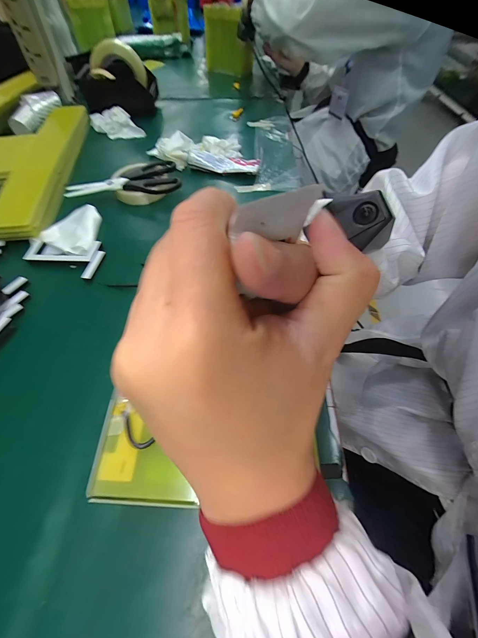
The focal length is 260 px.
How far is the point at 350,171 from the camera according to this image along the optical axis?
0.862 metres

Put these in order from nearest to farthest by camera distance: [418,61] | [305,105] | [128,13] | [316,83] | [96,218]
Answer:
[96,218] < [418,61] < [316,83] < [305,105] < [128,13]

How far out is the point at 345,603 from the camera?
86 mm

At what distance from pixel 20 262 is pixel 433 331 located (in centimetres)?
53.4

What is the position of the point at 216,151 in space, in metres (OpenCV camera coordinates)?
(-0.046, -0.330, 0.489)

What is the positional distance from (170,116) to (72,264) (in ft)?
1.898

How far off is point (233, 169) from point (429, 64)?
0.633 metres

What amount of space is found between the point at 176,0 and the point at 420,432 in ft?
5.419

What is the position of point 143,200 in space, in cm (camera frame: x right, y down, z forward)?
(-16.7, -20.5, 42.2)

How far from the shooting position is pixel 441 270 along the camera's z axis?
0.253m

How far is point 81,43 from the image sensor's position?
3.060ft

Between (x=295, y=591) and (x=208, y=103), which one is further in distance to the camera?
(x=208, y=103)

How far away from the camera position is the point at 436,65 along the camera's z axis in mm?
676

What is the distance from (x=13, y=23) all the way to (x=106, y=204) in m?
0.511

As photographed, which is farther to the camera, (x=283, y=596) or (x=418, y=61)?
(x=418, y=61)

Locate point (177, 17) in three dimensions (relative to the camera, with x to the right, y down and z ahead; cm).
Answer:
(-26.6, -127.8, 102.0)

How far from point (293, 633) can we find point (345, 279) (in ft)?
0.361

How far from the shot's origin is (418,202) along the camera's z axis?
0.738ft

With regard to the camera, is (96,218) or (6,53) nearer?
(96,218)

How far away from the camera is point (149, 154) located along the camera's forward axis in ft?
1.679

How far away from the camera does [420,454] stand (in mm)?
303

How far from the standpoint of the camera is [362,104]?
72.7cm

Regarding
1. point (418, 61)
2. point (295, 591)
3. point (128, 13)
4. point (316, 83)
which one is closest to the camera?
point (295, 591)
